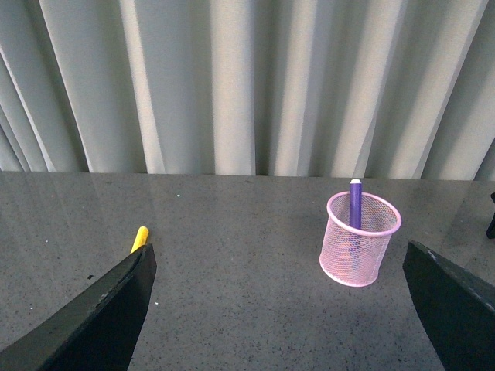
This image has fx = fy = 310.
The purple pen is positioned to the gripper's right.
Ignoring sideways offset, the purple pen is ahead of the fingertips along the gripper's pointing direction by 0.277 metres.
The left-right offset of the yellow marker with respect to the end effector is 0.167 metres left.
